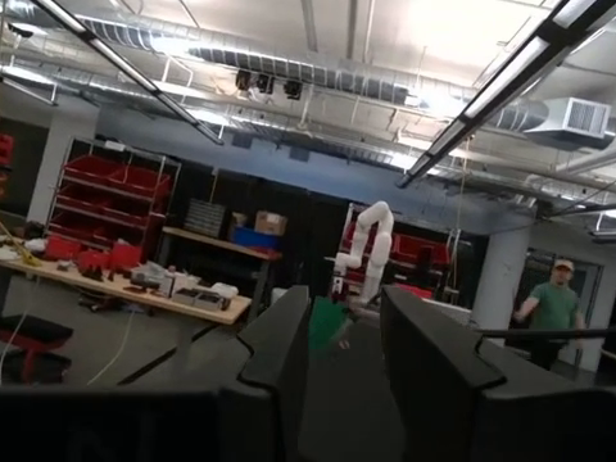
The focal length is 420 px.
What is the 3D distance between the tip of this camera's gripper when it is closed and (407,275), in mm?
3682

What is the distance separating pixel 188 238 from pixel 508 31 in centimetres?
357.4

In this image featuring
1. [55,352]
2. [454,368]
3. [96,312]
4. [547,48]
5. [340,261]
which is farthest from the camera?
[96,312]

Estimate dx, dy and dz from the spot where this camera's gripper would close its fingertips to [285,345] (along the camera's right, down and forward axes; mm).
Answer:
(-15, 0, -39)

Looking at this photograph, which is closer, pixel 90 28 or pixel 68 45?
pixel 90 28

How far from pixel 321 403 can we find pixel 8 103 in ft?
21.876

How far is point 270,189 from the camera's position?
4990 millimetres

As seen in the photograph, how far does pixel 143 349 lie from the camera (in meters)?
3.463

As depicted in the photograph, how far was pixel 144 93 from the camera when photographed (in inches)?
192.48

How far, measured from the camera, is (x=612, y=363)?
4.949 metres

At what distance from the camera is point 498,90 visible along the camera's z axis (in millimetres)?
2348

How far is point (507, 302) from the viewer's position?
5.231m

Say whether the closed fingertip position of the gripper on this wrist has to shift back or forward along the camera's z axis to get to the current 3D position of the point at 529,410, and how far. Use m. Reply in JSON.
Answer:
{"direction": "back", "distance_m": 0.062}

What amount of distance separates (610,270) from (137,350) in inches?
219.00

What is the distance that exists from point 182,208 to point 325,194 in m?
1.676

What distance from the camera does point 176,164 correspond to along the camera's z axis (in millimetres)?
4865

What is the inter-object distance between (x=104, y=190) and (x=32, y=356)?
8.417 ft

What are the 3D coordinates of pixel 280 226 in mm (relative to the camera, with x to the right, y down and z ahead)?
(-313, -51, 4776)

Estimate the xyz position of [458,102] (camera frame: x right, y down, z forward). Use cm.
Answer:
(130.7, -111.7, 358.5)

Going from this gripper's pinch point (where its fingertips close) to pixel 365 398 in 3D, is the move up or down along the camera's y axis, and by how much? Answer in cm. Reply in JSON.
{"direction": "down", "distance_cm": 6.8}

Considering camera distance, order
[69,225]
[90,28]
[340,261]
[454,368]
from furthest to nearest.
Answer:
[69,225] > [90,28] > [340,261] > [454,368]

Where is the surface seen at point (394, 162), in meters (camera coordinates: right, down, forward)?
(1.023, -0.809, 4.898)

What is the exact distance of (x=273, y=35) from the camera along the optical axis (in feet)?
12.033

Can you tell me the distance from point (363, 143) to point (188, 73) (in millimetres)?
2128

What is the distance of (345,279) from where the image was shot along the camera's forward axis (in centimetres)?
261.5

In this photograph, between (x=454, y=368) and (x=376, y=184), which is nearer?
(x=454, y=368)

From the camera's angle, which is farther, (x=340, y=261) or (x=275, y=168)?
(x=275, y=168)
